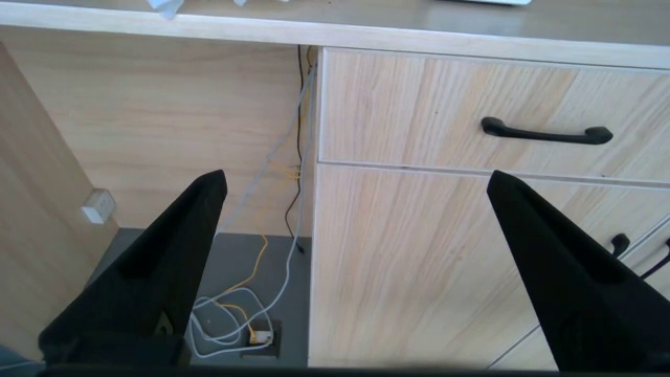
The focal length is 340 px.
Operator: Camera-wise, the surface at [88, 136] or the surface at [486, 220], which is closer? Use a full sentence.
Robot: Between the surface at [486, 220] and the surface at [88, 136], the nearer to the camera turns out to be the surface at [486, 220].
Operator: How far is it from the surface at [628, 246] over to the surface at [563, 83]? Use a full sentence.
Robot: The segment joining the surface at [628, 246] and the surface at [563, 83] has a length of 304 millimetres.
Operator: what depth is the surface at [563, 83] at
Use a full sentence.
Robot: From where the picture was taken, the surface at [563, 83] is about 312 millimetres away.
